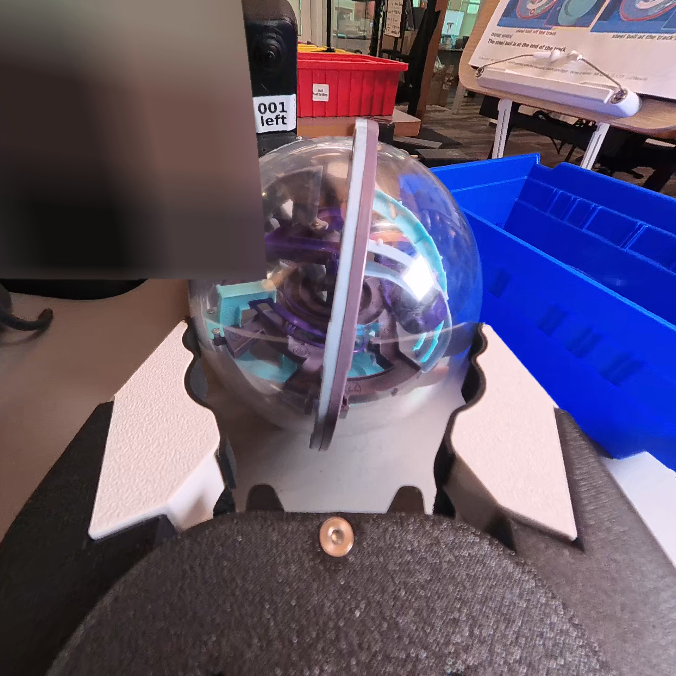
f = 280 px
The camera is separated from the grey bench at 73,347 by 24.3 cm.
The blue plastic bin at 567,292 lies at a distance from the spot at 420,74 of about 367.3 cm.
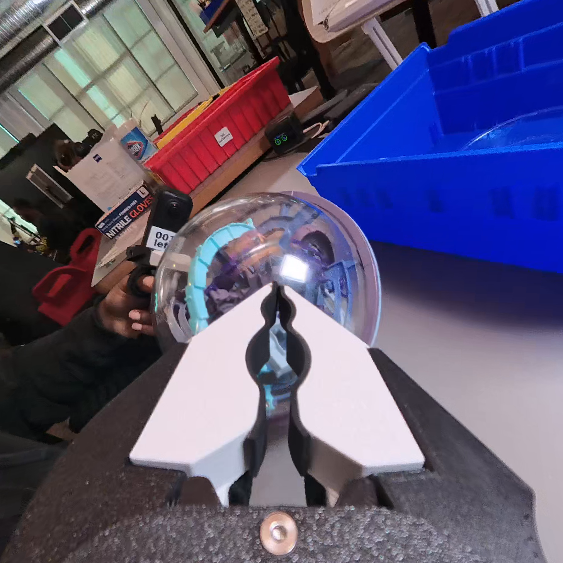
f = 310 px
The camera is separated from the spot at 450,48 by 35.8 cm.
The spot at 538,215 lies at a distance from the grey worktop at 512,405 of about 11.1 cm.
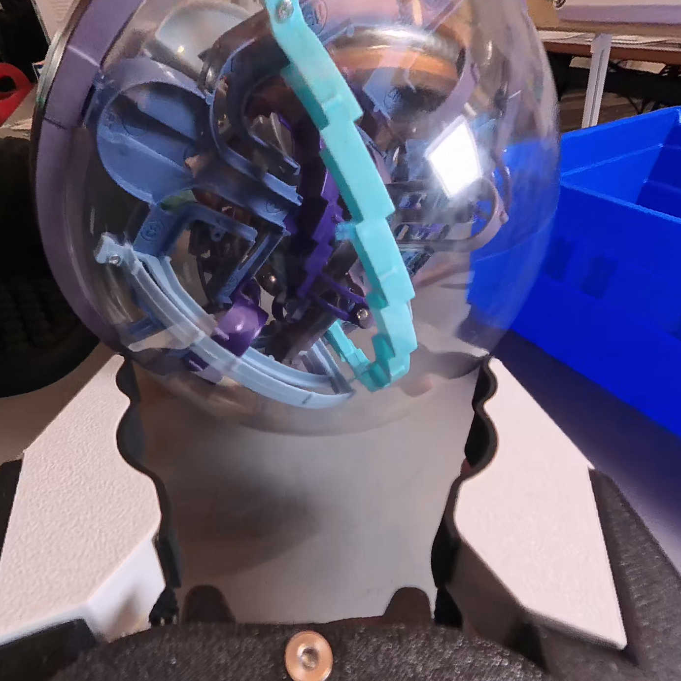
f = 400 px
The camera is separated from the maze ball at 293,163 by 9.3 cm.
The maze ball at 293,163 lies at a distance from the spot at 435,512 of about 16.1 cm.
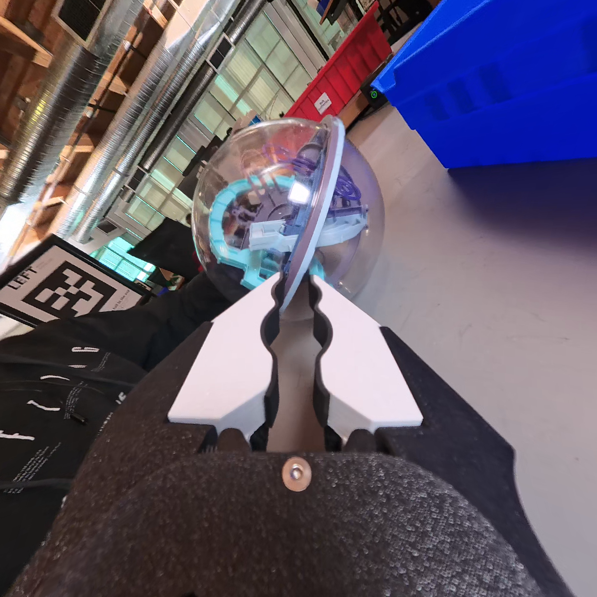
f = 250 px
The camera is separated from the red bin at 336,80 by 65.7 cm.
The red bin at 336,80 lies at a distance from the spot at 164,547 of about 87.7 cm.
